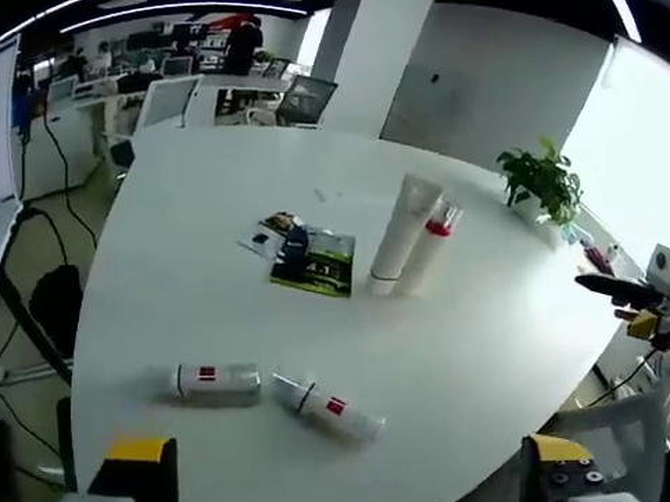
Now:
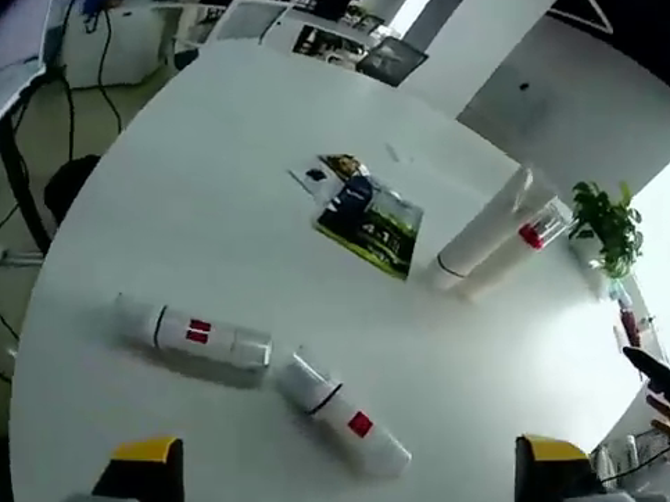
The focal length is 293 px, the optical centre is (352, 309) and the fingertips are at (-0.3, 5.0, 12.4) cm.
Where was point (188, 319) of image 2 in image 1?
[198, 369]
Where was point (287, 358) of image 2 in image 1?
[271, 377]
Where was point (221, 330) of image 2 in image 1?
[221, 371]
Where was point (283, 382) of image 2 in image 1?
[275, 393]
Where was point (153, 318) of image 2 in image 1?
[174, 375]
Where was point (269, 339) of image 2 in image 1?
[256, 366]
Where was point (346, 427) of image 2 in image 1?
[327, 412]
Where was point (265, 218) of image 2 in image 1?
[230, 284]
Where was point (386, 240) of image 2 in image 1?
[327, 272]
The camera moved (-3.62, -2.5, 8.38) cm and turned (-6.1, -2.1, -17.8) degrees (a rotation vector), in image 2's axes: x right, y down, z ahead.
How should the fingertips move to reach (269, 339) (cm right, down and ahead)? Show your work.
Same point in image 1: (256, 366)
Lens distortion: small
Corrected for the turn = (256, 366) rotated by (6.1, 2.1, 17.8) degrees = (261, 305)
Disparity in y = 305 − 339 = -34 px
Pixels from centre = 305 − 309 = -4 px
Depth = (focal length × move down − pixels from centre × move ahead) / disparity = (293 × (-2.5) − (-4) × 8.38) / (-34) = (-732.5 − (-33.52)) / (-34) = -698.98 / (-34) = 20.6 cm
Right of the camera ≈ -6.0 cm
Down from the camera ≈ 2.2 cm
Offset = (right, down, depth) − fingertips = (-6.0, 2.2, 20.6) − (-0.3, 5.0, 12.4) = (-5.7, -2.8, 8.2) cm
Between the fingers? no
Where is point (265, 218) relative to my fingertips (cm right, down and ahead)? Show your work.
Same point in image 1: (230, 284)
Lens distortion: small
Corrected for the turn = (230, 284) rotated by (6.1, 2.1, 17.8) degrees = (258, 218)
Disparity in x = 258 − 265 = -7 px, too small to triangulate
Estimated depth ≈ 28.3 cm
Right of the camera ≈ -9.0 cm
Down from the camera ≈ -9.4 cm
Offset = (right, down, depth) − fingertips = (-9.0, -9.4, 28.3) − (-0.3, 5.0, 12.4) = (-8.7, -14.4, 15.9) cm
Between the fingers? no
